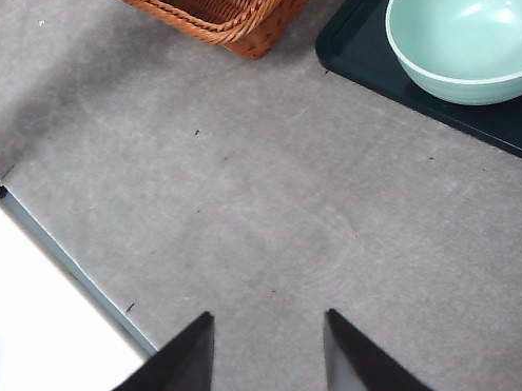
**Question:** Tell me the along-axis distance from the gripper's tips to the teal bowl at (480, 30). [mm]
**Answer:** 272mm

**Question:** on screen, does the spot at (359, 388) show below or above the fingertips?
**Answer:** Below

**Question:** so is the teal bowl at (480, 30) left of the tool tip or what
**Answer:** No

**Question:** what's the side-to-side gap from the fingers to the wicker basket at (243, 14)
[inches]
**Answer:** Left 0.7in

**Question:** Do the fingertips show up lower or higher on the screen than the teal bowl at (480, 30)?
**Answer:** Lower

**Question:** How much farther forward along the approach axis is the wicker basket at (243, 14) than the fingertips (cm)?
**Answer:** 28.7cm

